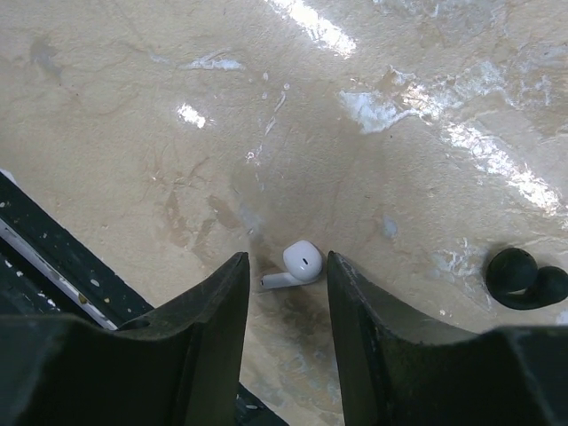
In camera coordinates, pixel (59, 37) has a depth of 17 cm.
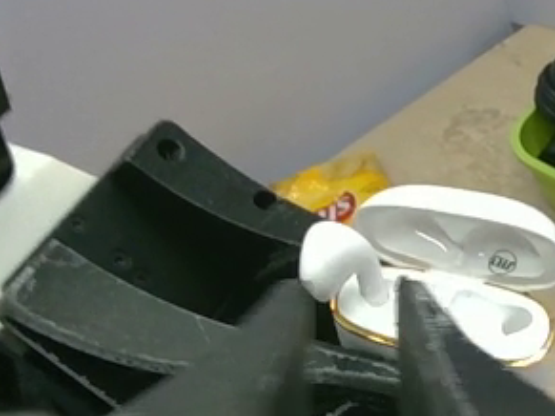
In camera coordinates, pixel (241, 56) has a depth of 81 cm.
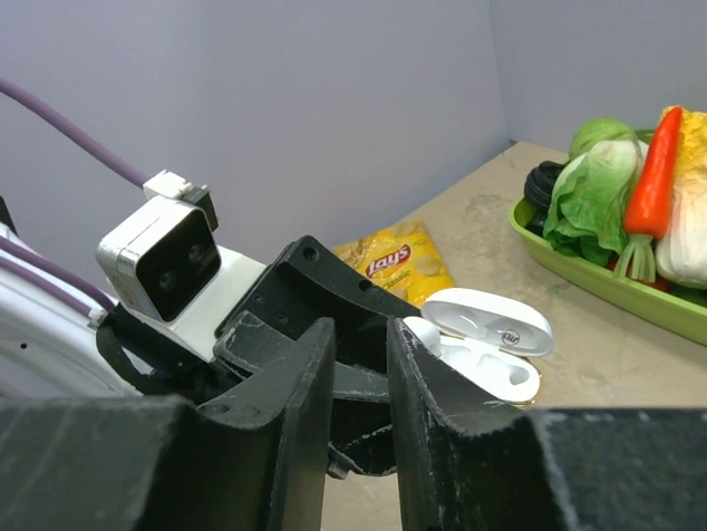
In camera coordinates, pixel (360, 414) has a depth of 18 cm.
